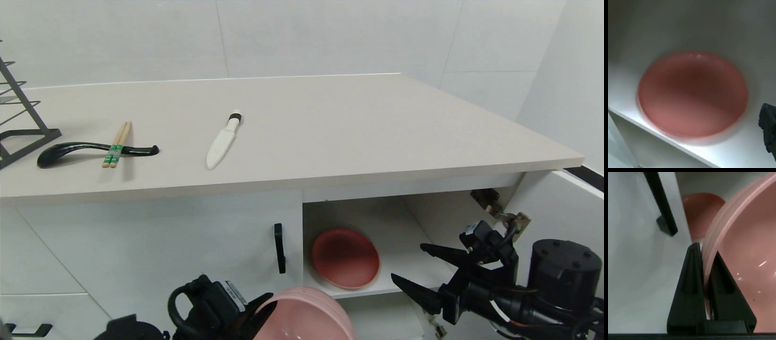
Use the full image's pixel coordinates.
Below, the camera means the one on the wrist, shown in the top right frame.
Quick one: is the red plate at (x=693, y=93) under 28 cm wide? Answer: yes
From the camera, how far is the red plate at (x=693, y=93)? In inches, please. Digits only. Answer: 12.9
